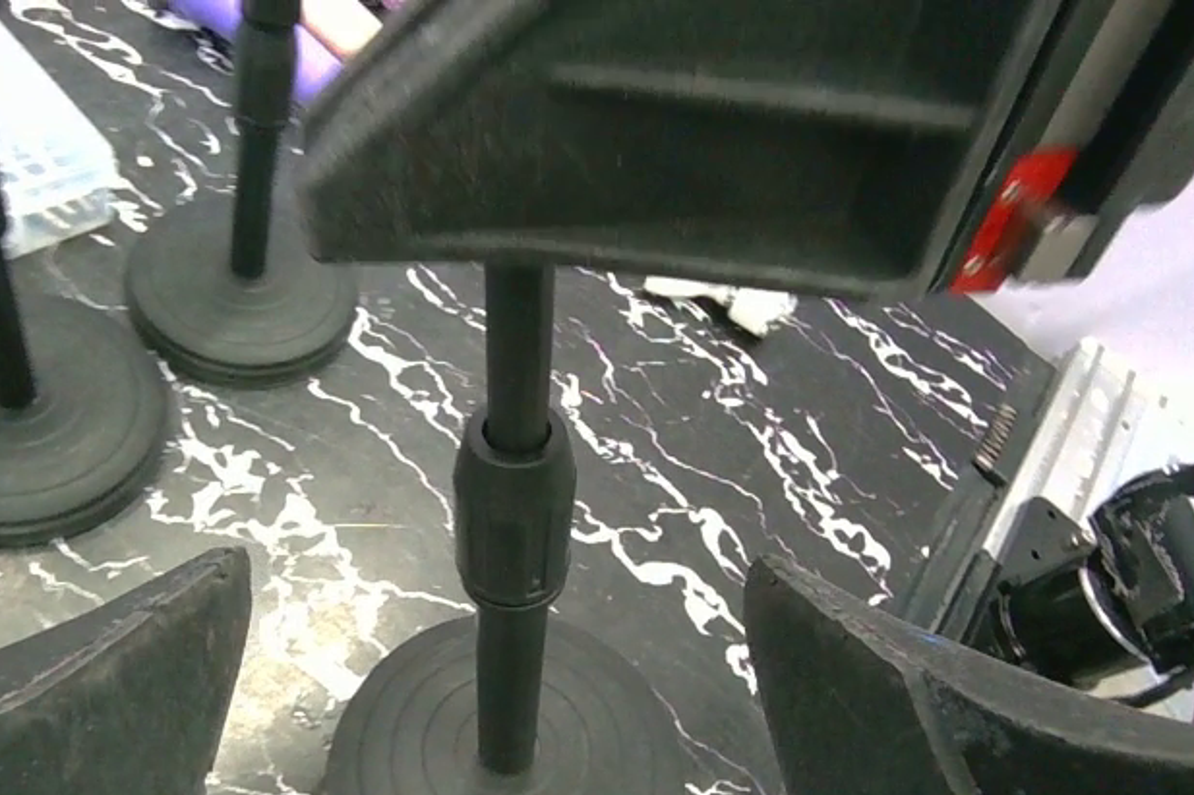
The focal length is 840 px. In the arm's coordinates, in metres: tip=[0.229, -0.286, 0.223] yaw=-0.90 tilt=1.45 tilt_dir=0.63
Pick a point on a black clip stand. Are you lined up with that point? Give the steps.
Black clip stand: pixel (12, 463)
Going straight down, the gripper lands at: (358, 754)
Offset right in the image ≈ -0.138 m
Offset up in the image ≈ 0.109 m
Image right, in the arm's axes = (cos(yaw), sin(yaw)) = (cos(-0.90), sin(-0.90)) = (0.622, -0.783)
Image up, in the arm's axes = (-sin(yaw), cos(yaw)) = (0.783, 0.622)
Move = offset right × image right + offset up × image up = -0.138 × (0.622, -0.783) + 0.109 × (0.783, 0.622) = (0.000, 0.176) m
Goal = tip + move = (0.229, -0.286) + (0.000, 0.176) = (0.229, -0.110) m
Distance to move = √(0.000² + 0.176²) = 0.176 m
Lined up (within 0.02 m)? 0.176 ≥ 0.02, so no
